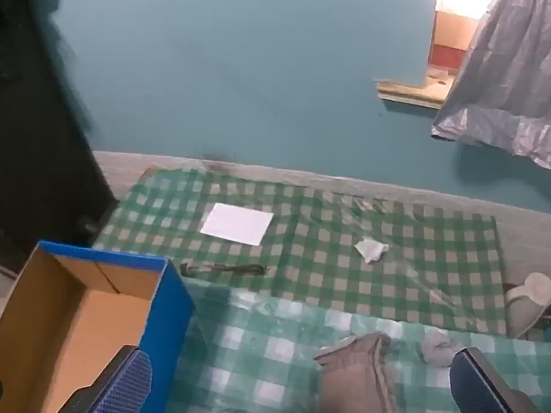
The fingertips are 299 mm off the table.
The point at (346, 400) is 60 mm above the table.
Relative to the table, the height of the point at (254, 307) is 0 mm.
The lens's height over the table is 424 mm.
